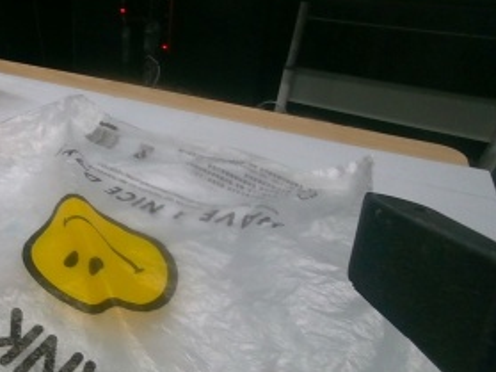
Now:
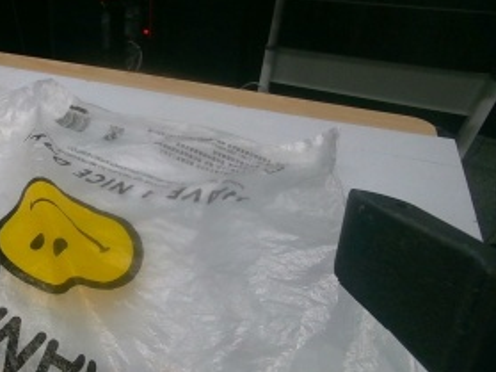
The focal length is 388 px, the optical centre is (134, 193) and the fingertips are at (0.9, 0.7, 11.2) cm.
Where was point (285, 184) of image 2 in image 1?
[320, 211]
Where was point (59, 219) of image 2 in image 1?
[94, 238]
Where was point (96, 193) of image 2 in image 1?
[128, 211]
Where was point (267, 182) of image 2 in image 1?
[301, 208]
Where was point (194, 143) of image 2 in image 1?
[225, 165]
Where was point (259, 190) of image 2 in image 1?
[293, 216]
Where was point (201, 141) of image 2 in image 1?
[233, 163]
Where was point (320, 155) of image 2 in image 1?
[355, 183]
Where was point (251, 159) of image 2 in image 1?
[283, 183]
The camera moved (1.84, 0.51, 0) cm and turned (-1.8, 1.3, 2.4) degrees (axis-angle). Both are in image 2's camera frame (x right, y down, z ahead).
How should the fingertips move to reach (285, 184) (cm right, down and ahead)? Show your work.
Same point in image 1: (320, 211)
Lens distortion: small
Without the rotation = (320, 211) rotated by (1.8, -1.3, -2.4) degrees = (310, 191)
Disparity in x = 310 − 285 = 25 px
Pixels from centre = 310 − 134 = 176 px
Depth = (focal length × move right − pixels from centre × move ahead) ÷ disparity = (388 × 1.84 − 176 × 0) ÷ 25 = (713.92 − 0) ÷ 25 = 713.92 ÷ 25 = 28.6 cm
Right of the camera = (x − centre x) × depth ÷ focal length = (285 − 134) × 28.6 ÷ 388 = 11.1 cm
Down from the camera = (y − centre y) × depth ÷ focal length = (184 − 193) × 28.6 ÷ 388 = -0.7 cm
From the fingertips = (right, down, depth) − fingertips = (11.1, -0.7, 28.6) − (0.9, 0.7, 11.2) = (10.2, -1.4, 17.4) cm
Would the fingertips close on that exact spot? no
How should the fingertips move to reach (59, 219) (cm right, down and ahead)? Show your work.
Same point in image 1: (94, 238)
Lens distortion: small
Without the rotation = (94, 238) rotated by (1.8, -1.3, -2.4) degrees = (87, 228)
Disparity in x = 87 − 59 = 28 px
Pixels from centre = 87 − 134 = -47 px
Depth = (focal length × move right − pixels from centre × move ahead) ÷ disparity = (388 × 1.84 − (-47) × 0) ÷ 28 = (713.92 − 0) ÷ 28 = 713.92 ÷ 28 = 25.5 cm
Right of the camera = (x − centre x) × depth ÷ focal length = (59 − 134) × 25.5 ÷ 388 = -4.9 cm
Down from the camera = (y − centre y) × depth ÷ focal length = (219 − 193) × 25.5 ÷ 388 = 1.7 cm
From the fingertips = (right, down, depth) − fingertips = (-4.9, 1.7, 25.5) − (0.9, 0.7, 11.2) = (-5.8, 1.0, 14.3) cm
Would the fingertips close on that exact spot? no
